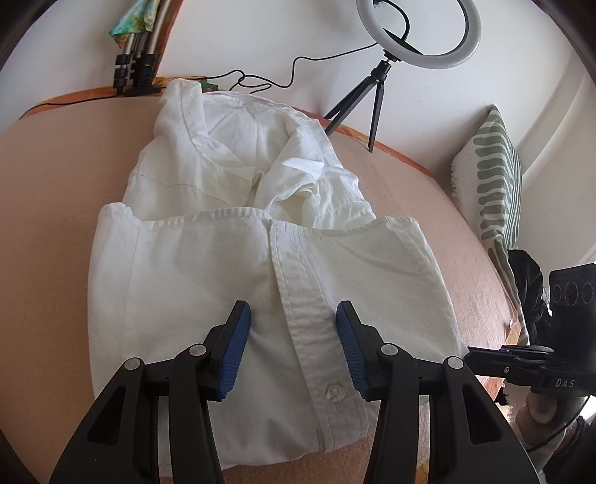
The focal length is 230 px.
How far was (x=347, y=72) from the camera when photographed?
1.294 feet

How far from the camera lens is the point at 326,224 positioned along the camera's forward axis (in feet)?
0.62

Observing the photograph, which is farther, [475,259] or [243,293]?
[475,259]

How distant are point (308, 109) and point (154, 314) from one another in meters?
0.52

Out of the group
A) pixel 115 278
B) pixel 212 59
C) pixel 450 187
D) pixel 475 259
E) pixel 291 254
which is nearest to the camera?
pixel 115 278

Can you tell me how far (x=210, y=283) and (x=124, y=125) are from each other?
0.25 meters

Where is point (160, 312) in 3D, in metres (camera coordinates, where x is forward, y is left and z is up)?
(0.098, 0.067, -0.034)

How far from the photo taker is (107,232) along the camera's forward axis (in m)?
0.09

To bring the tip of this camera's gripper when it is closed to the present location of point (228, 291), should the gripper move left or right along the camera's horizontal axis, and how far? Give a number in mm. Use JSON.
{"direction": "left", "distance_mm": 35}

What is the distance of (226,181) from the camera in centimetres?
16.8

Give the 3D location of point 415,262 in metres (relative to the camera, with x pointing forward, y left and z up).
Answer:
(0.164, -0.097, -0.013)

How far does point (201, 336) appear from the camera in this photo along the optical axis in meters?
0.10

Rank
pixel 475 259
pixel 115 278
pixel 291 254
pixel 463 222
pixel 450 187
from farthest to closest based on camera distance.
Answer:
pixel 450 187 → pixel 463 222 → pixel 475 259 → pixel 291 254 → pixel 115 278

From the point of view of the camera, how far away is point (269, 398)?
9.7 cm

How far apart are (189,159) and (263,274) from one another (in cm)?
10.5

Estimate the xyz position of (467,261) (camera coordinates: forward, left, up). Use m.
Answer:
(0.364, -0.350, -0.030)

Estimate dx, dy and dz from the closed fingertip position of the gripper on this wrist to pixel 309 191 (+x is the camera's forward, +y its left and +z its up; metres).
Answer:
(0.058, -0.014, 0.081)

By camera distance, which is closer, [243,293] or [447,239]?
[243,293]

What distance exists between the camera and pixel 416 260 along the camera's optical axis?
6.46 inches

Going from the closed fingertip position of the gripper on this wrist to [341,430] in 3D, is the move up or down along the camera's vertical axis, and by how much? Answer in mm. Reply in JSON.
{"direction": "down", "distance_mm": 58}

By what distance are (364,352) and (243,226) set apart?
0.10 metres

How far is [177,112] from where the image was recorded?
0.584 feet

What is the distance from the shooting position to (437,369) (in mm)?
62

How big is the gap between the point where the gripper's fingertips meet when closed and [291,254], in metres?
0.03

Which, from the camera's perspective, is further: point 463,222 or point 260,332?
point 463,222

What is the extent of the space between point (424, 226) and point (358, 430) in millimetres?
345

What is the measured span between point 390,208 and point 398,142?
0.42 m
